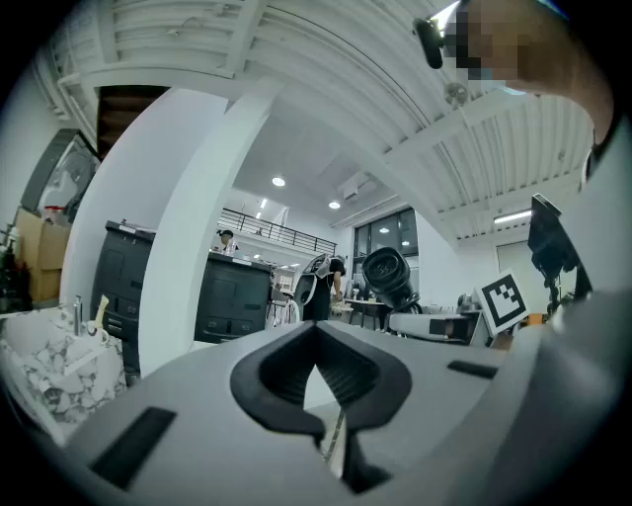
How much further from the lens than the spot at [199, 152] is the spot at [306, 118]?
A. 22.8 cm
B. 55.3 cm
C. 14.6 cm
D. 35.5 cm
B
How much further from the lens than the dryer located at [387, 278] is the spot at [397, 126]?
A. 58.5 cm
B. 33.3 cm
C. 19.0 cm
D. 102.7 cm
D
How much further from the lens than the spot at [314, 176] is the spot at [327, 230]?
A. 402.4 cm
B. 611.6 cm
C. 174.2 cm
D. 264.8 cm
D
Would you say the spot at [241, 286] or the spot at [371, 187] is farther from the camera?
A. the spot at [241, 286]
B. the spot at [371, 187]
B
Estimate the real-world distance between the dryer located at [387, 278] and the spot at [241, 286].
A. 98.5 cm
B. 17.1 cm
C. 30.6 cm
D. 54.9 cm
A
